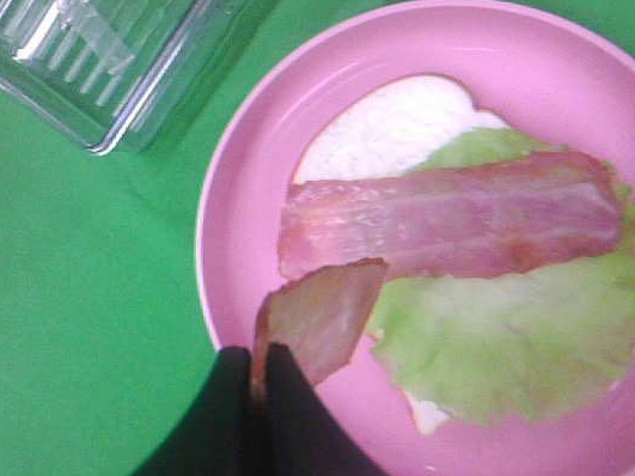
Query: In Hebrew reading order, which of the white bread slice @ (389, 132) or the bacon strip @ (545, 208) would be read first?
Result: the bacon strip
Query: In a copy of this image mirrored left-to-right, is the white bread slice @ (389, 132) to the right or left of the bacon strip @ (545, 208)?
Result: right
